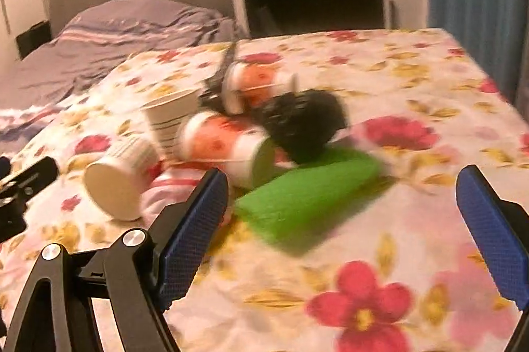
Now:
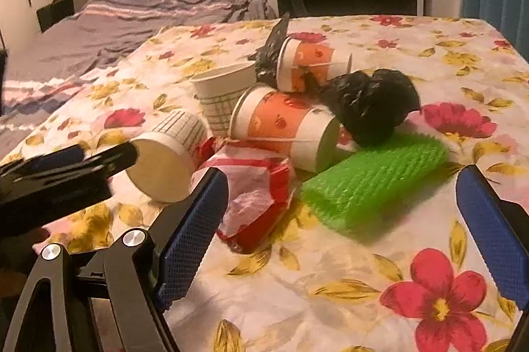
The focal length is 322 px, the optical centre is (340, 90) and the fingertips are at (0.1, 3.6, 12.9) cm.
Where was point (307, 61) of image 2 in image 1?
[251, 84]
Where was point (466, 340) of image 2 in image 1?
[389, 350]
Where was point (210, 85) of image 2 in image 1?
[157, 111]
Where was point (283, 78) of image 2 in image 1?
[229, 101]
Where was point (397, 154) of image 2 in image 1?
[326, 171]
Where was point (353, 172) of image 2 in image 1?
[282, 189]
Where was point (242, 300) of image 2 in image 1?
[185, 307]
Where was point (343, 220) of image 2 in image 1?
[272, 234]
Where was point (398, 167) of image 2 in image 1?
[326, 183]
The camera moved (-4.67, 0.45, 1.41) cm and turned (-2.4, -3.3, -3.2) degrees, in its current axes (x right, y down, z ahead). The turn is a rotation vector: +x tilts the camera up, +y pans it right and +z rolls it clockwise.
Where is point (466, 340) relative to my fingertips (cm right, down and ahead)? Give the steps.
In image 1: (389, 350)
Lens distortion: too large to triangulate
Depth by eye ≈ 13.8 cm
Right of the camera ≈ 7.6 cm
Down from the camera ≈ 15.1 cm
Offset = (right, down, depth) - fingertips = (7.6, 15.1, 13.8) - (0.1, 3.6, 12.9) = (7.5, 11.5, 0.9) cm
Between the fingers? no
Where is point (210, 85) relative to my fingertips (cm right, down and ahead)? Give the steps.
In image 1: (157, 111)
Lens distortion: too large to triangulate
Depth by eye ≈ 27.3 cm
Right of the camera ≈ -11.7 cm
Down from the camera ≈ -0.4 cm
Offset = (right, down, depth) - fingertips = (-11.7, -0.4, 27.3) - (0.1, 3.6, 12.9) = (-11.8, -4.0, 14.4) cm
Between the fingers? no
